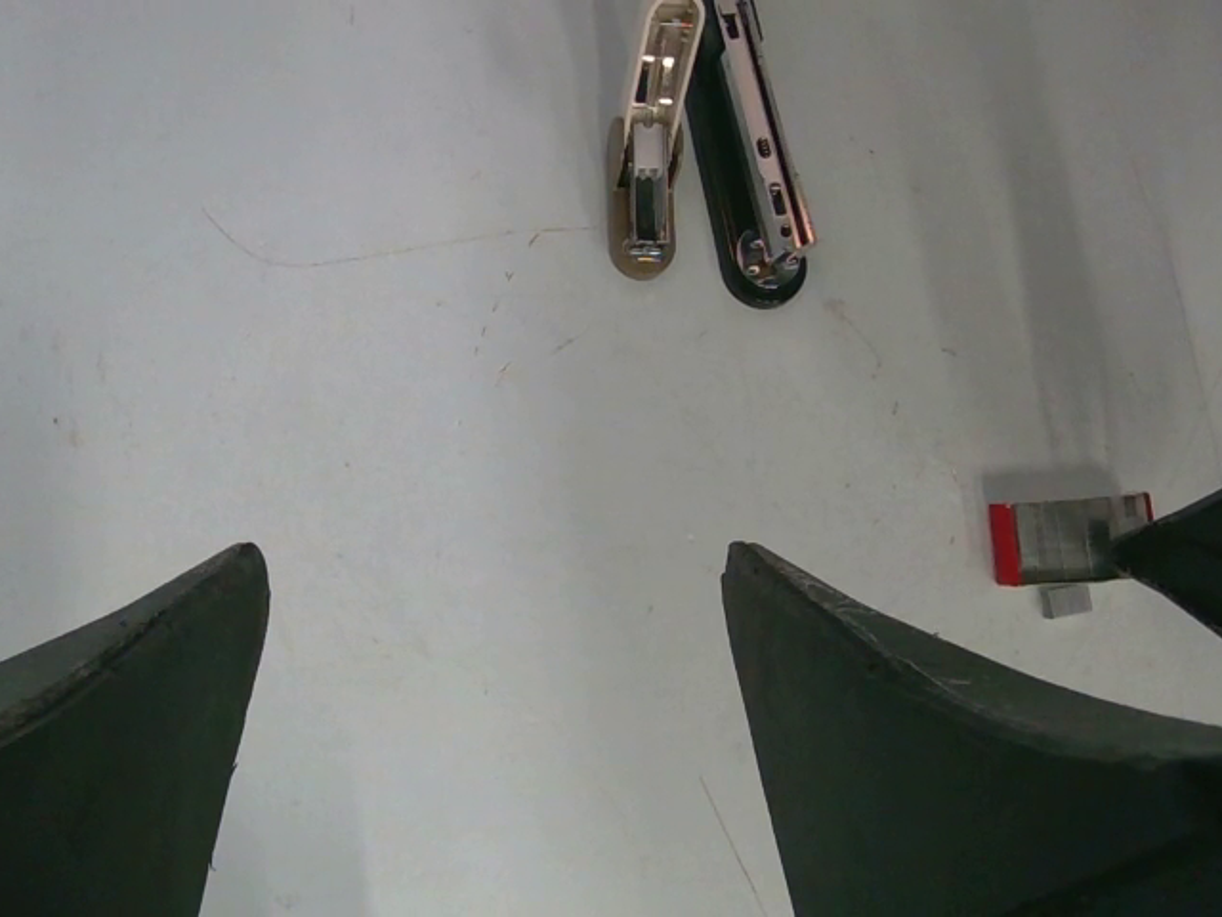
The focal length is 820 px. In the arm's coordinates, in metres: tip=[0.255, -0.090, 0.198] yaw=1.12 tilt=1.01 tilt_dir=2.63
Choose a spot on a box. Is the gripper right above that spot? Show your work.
Box: pixel (1066, 537)
Where the gripper would land: (457, 561)
Offset right in the image ≈ 0.263 m
Offset up in the image ≈ 0.007 m
Image right, in the arm's axes = (cos(yaw), sin(yaw)) = (cos(1.12), sin(1.12)) = (0.436, 0.900)
Image up, in the arm's axes = (-sin(yaw), cos(yaw)) = (-0.900, 0.436)
Move = offset right · image right + offset up · image up = 0.263 · (0.436, 0.900) + 0.007 · (-0.900, 0.436) = (0.108, 0.240) m
Goal = tip + move = (0.255, -0.090) + (0.108, 0.240) = (0.363, 0.150) m
Distance to move = √(0.108² + 0.240²) = 0.263 m
Lined up (within 0.02 m)? 0.263 ≥ 0.02, so no
